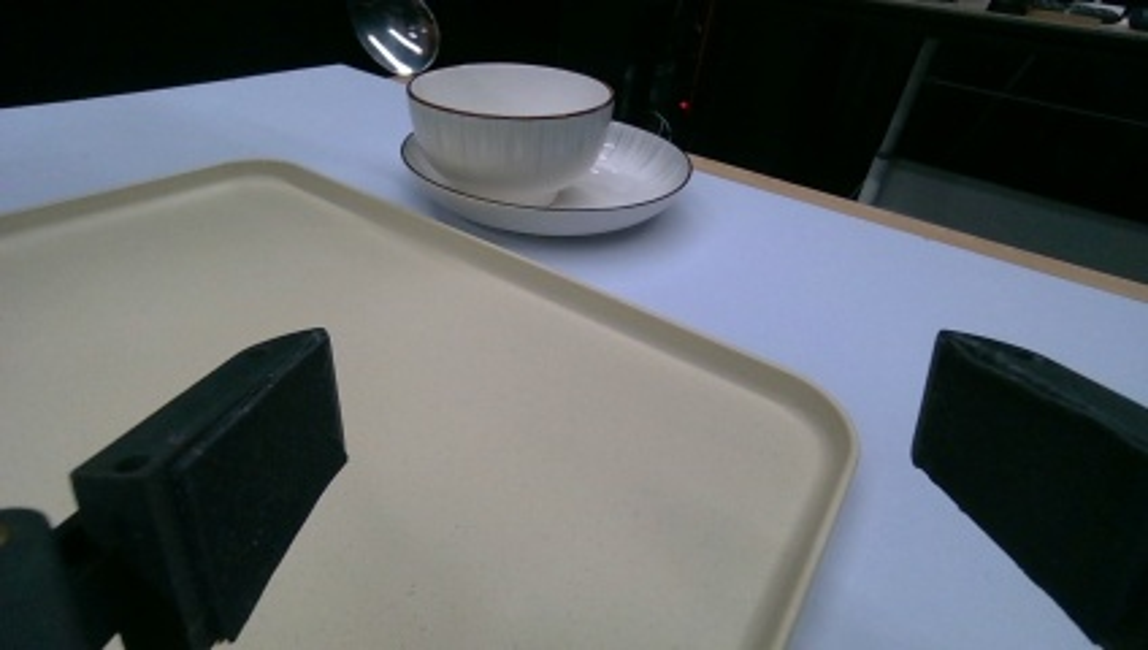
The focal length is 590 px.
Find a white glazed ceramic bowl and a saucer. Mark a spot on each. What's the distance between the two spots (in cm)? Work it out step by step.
White glazed ceramic bowl: at (542, 123), depth ≈ 28.7 cm
Saucer: at (634, 180), depth ≈ 39.1 cm
Offset across the image ≈ 5.6 cm
Depth offset = 39.1 - 28.7 = 10.4 cm
Total distance = sqrt(offset across the image^2 + depth offset^2) = sqrt(5.6^2 + 10.4^2) = 11.8 cm
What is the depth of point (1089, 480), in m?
0.064
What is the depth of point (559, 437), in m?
0.209
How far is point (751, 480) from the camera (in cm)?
19.8
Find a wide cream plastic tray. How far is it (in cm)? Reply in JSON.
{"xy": [583, 494], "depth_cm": 19.0}
